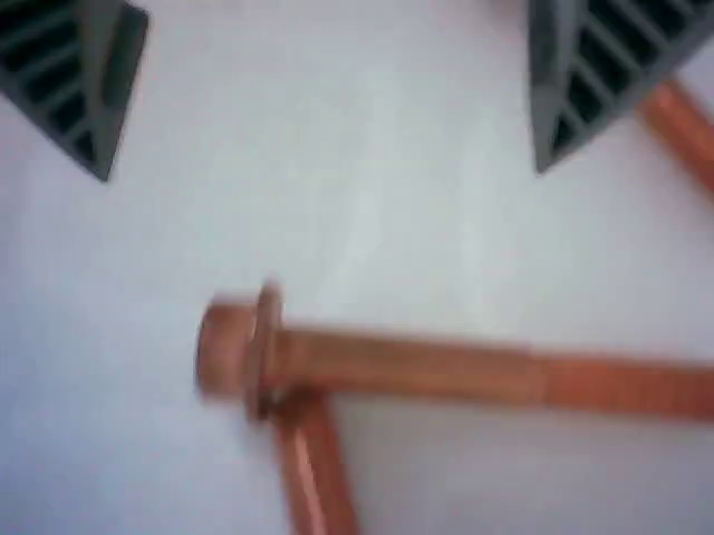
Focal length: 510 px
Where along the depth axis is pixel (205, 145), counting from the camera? 15.3 centimeters
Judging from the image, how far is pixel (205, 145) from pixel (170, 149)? 1.1 centimeters
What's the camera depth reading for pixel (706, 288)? 17.2 centimeters
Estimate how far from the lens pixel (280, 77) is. 14.5 centimeters
